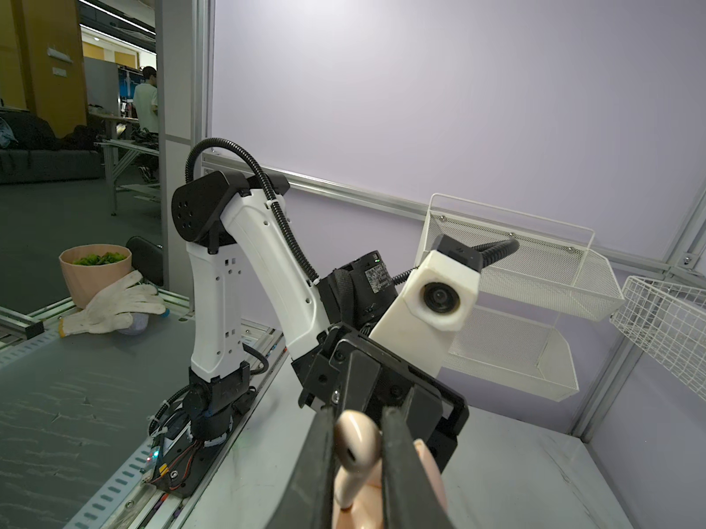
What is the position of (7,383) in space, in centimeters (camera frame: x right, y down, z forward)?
(-61.3, 19.7, 53.4)

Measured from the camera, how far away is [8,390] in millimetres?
524

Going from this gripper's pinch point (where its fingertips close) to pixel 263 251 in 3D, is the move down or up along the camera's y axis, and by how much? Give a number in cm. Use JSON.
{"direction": "up", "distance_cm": 6.3}

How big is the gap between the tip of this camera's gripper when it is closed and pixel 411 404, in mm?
76

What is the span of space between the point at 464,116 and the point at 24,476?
34.57 inches

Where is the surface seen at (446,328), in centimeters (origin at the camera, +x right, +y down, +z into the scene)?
(5.0, 3.2, 15.9)

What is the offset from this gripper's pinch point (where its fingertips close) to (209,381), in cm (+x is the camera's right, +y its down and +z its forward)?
(-21.2, 11.1, 34.4)

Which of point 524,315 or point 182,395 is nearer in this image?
point 182,395

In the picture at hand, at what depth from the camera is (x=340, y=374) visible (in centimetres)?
18.3

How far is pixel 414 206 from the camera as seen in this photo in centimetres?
62.7

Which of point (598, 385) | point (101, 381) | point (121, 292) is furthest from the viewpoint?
point (121, 292)

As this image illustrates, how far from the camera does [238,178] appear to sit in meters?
0.325

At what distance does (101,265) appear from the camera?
2.422 ft

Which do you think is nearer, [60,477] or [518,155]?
[60,477]

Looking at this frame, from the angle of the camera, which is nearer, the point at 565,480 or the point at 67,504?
the point at 67,504

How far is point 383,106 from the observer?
0.595 metres

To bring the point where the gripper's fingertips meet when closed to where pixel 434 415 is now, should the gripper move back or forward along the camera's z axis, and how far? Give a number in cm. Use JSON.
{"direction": "forward", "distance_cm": 6.8}

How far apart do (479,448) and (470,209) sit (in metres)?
0.460

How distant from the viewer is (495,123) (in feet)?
1.857

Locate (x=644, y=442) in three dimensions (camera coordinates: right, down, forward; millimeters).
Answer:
(562, 320, 572)

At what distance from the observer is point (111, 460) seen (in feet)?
1.506

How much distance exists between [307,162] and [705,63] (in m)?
0.717

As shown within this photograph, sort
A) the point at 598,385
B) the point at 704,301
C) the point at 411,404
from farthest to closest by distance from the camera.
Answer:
the point at 598,385 > the point at 704,301 > the point at 411,404

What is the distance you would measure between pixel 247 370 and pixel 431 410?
0.401 m

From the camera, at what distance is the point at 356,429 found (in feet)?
0.271

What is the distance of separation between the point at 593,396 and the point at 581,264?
1.065ft

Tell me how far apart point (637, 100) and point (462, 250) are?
612 mm
